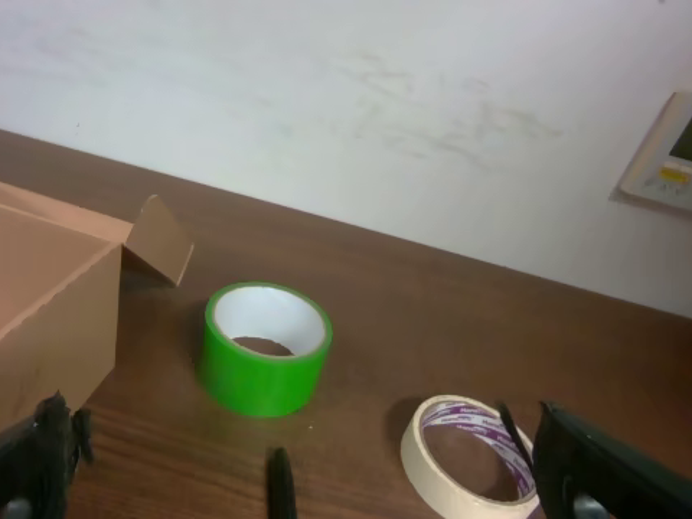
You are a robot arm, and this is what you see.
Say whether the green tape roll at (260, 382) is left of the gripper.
yes
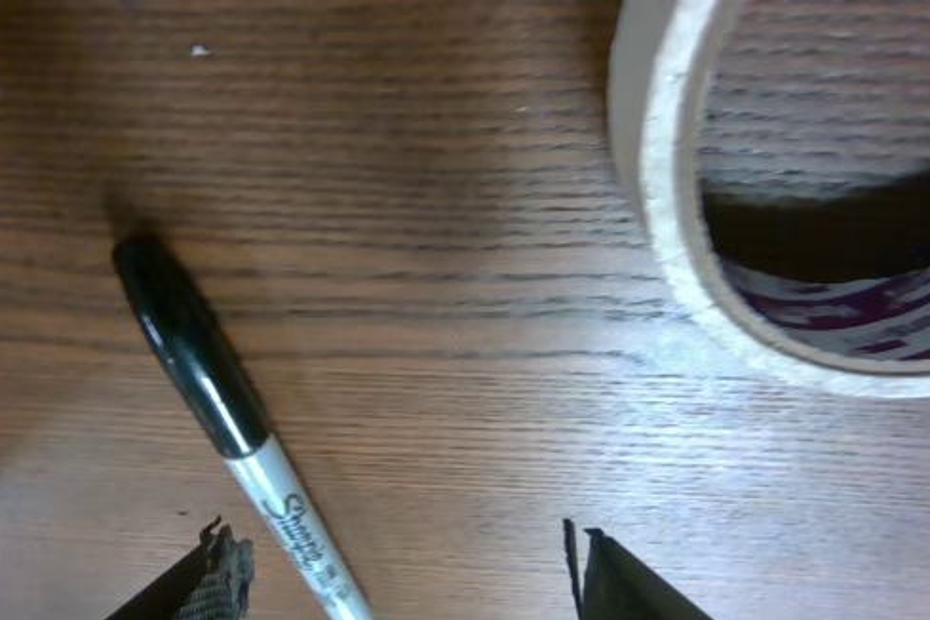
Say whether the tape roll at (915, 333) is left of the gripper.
no
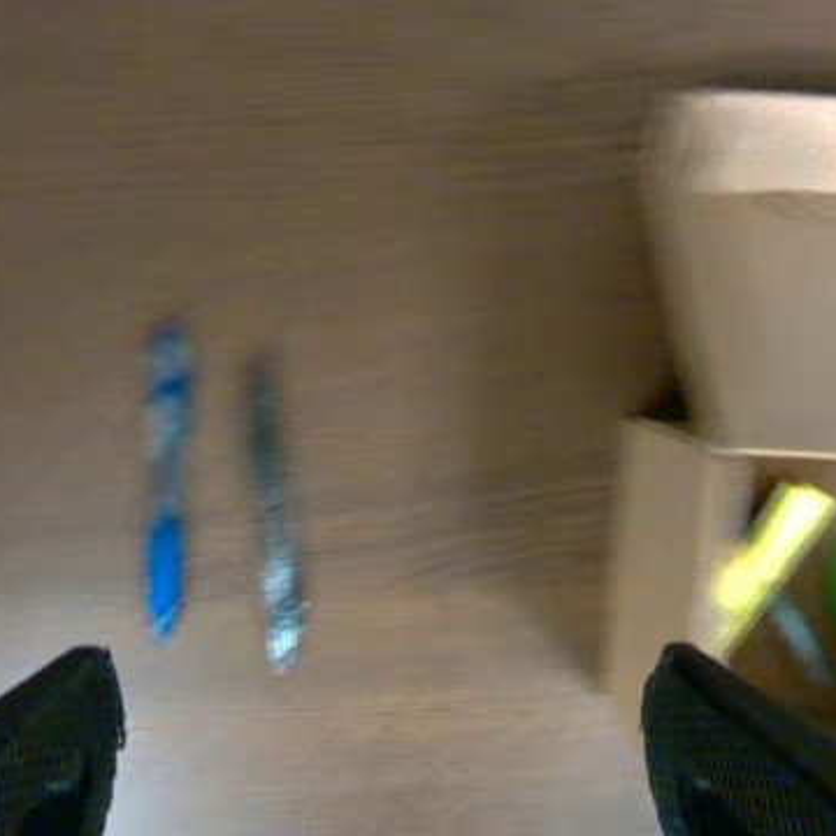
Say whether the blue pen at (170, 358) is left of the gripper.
yes
